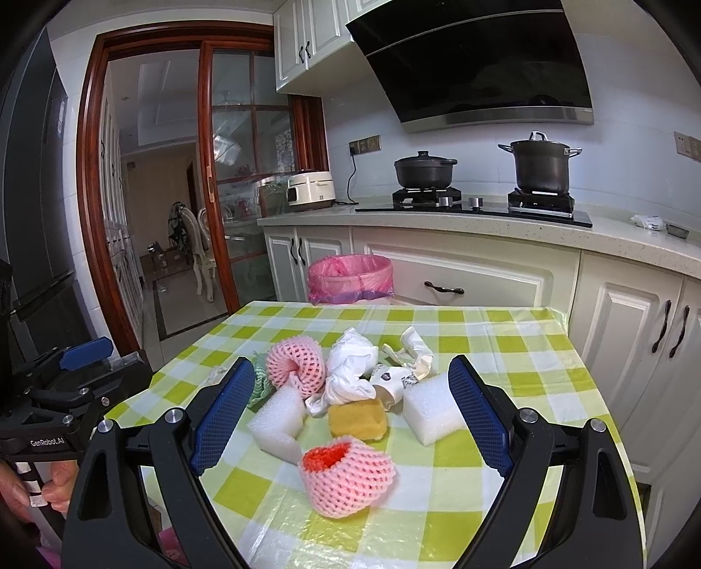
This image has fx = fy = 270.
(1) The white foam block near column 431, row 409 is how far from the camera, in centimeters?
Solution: 26.7 cm
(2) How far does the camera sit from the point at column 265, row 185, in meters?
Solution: 1.619 m
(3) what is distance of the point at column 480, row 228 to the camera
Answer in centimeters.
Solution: 57.4 cm
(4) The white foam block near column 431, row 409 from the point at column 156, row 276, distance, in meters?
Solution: 5.427 m
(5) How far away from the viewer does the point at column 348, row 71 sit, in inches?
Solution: 45.2 in
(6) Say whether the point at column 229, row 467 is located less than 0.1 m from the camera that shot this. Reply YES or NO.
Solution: NO
